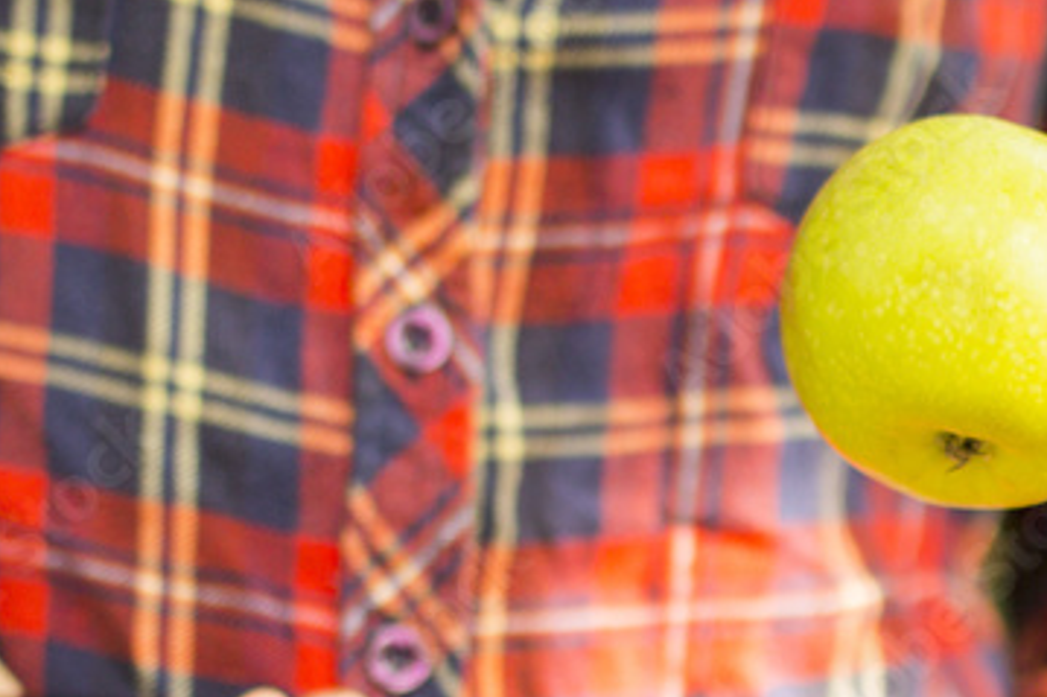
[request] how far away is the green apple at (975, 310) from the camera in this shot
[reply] About 45.5 centimeters.
